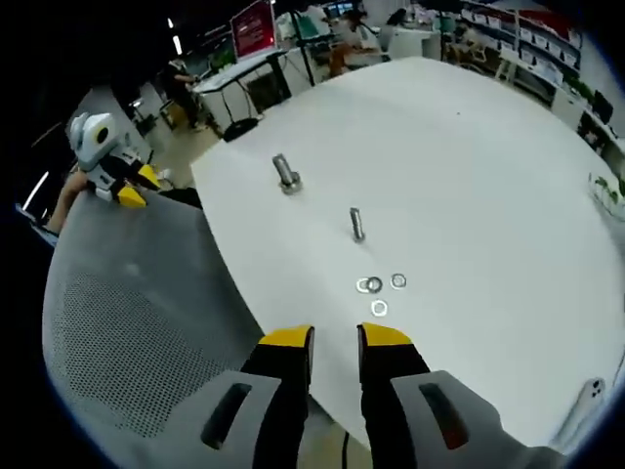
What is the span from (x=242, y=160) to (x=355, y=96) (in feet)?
1.190

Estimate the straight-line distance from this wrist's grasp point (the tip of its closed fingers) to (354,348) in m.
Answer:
0.098

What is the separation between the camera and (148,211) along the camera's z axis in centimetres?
25.1

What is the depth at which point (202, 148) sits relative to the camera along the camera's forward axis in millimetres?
2349

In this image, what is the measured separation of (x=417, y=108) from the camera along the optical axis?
0.404m

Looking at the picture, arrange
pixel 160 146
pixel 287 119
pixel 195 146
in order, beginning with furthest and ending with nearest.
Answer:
pixel 160 146
pixel 195 146
pixel 287 119

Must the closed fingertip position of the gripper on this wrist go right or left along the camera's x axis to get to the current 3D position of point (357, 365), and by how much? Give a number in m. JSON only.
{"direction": "right", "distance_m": 0.023}

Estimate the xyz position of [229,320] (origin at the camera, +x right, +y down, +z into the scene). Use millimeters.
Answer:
(-131, 117, 242)

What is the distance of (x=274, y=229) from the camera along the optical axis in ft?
0.987

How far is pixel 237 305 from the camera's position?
27.0cm

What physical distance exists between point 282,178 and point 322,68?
9.101 feet

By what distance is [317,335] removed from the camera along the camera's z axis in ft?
0.696

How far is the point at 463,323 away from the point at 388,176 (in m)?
0.238

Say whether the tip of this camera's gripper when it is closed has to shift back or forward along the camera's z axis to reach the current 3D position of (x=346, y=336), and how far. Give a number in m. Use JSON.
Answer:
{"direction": "forward", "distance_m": 0.078}

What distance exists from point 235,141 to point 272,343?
569mm

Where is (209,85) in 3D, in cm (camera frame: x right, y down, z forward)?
(-42.1, -54.2, 51.4)

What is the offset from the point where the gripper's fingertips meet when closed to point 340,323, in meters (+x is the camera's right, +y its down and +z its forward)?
(0.005, 0.043, 0.087)

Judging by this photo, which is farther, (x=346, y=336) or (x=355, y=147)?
(x=355, y=147)

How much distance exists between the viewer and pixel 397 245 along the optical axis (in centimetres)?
24.7

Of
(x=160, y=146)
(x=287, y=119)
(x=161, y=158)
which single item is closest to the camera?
(x=287, y=119)

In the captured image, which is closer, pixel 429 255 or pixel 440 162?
pixel 429 255

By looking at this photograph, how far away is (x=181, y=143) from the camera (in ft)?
9.288

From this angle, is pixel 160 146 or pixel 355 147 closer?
pixel 355 147

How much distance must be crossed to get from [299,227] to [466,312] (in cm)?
24.7

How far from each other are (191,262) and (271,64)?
0.851 metres

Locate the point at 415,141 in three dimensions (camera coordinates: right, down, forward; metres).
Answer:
(0.172, -0.179, 0.340)

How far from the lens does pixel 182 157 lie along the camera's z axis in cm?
241.5
